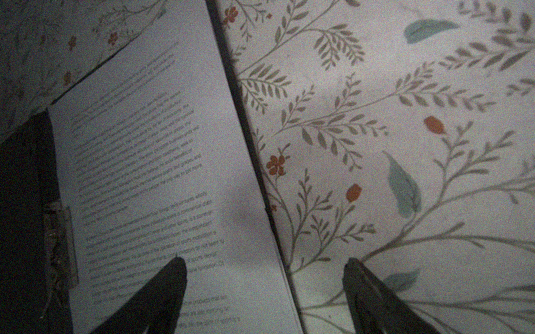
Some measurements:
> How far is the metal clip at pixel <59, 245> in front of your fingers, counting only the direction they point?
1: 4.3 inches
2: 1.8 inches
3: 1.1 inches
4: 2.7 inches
4
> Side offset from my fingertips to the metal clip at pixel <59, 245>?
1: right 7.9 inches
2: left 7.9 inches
2
